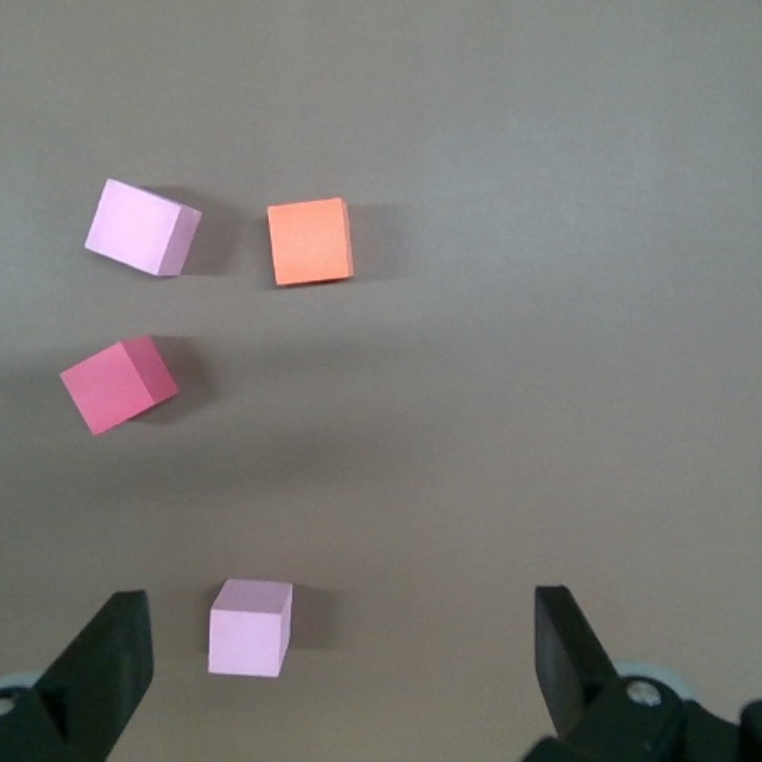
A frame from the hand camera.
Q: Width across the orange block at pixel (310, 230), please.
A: 6.0 centimetres
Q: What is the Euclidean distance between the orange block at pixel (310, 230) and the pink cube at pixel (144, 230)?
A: 13.3 centimetres
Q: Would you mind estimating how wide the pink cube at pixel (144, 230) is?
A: 7.6 centimetres
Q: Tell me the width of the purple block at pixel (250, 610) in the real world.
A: 7.0 centimetres
